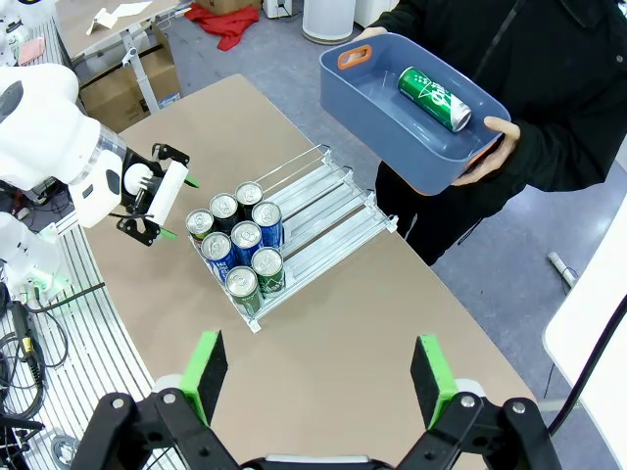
delta depth the surface at column 537, row 238 vs the bin at column 392, row 127?
1355 mm

Which has the lower depth value, the surface at column 245, row 42 or the surface at column 150, row 383?
the surface at column 150, row 383

Looking at this photo, what's the depth of the dispenser at column 328, row 201?
785 mm

